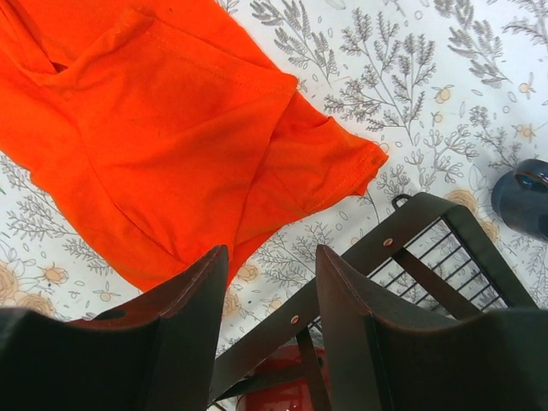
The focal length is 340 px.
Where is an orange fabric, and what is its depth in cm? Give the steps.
Location: (172, 143)
Edges: (70, 221), (241, 28)
Size in the image = √((241 − 70)² + (221 − 28)²) = 258 px
True size ≈ 20.4 cm
Depth = focal length × true size ÷ size in the image = 340 × 20.4 ÷ 258 = 26.9 cm
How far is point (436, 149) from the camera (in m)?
0.303
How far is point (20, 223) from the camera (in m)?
0.288
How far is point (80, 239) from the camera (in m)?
0.296
